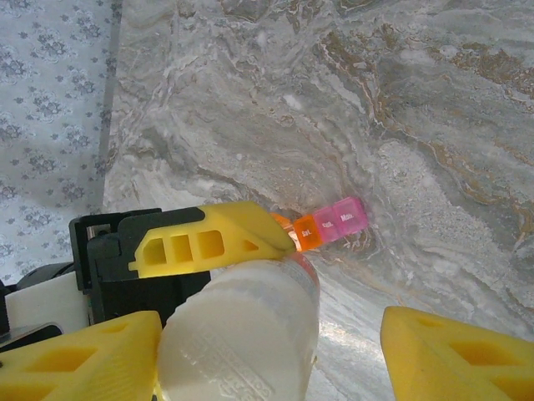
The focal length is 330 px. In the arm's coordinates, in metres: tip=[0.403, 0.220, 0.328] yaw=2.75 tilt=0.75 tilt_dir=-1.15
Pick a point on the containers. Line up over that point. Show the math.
Containers: pixel (329, 223)
Where the gripper would land: (271, 324)
Offset right in the picture ≈ -0.105 m, after correcting for the viewing angle (in raw pixels, the point is right of the landing spot)
Offset up in the picture ≈ 0.021 m
Picture right, in the arm's axes = (cos(yaw), sin(yaw)) = (cos(2.75), sin(2.75)) = (-0.924, 0.382)
Picture up, in the arm's axes = (-sin(yaw), cos(yaw)) = (-0.382, -0.924)
Move = offset right * picture right + offset up * picture up = -0.105 * (-0.924, 0.382) + 0.021 * (-0.382, -0.924) = (0.089, -0.060) m
New position = tip + move = (0.403, 0.220) + (0.089, -0.060) = (0.492, 0.160) m
Length of the move = sqrt(0.089^2 + (-0.060)^2) = 0.107 m
Lined up already (within 0.02 m)? 0.107 >= 0.02, so no
